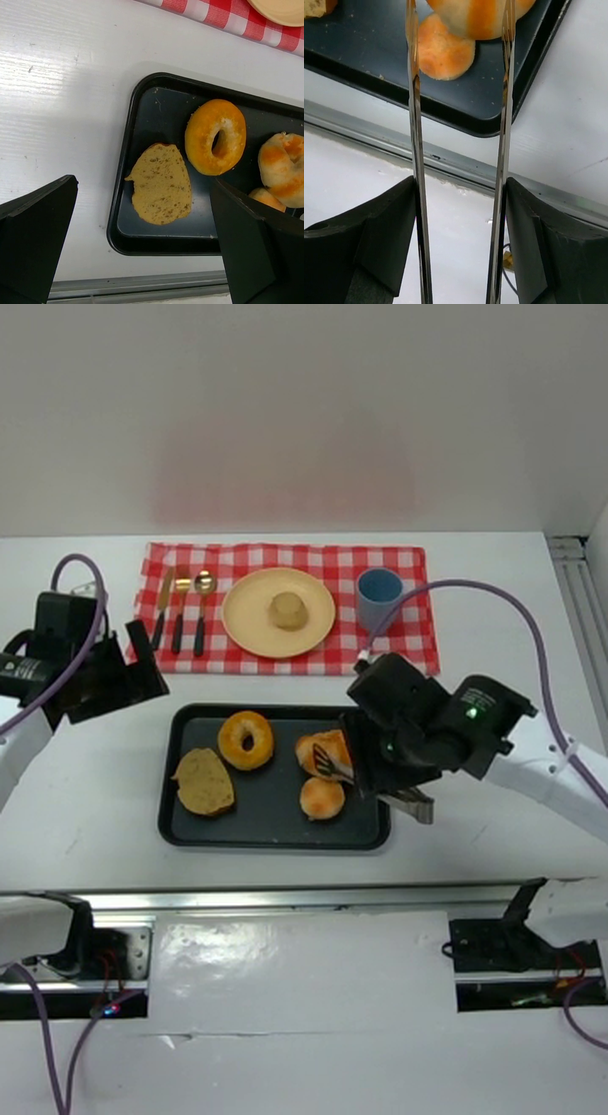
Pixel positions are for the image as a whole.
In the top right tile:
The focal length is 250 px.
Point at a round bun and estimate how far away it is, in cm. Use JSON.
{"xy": [442, 54], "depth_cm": 25.0}
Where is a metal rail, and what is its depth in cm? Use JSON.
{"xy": [452, 165], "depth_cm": 34.7}
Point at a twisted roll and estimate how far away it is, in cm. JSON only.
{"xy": [477, 13], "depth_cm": 20.1}
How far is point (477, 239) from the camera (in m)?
0.389
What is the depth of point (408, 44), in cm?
26.4
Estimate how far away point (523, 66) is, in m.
0.276
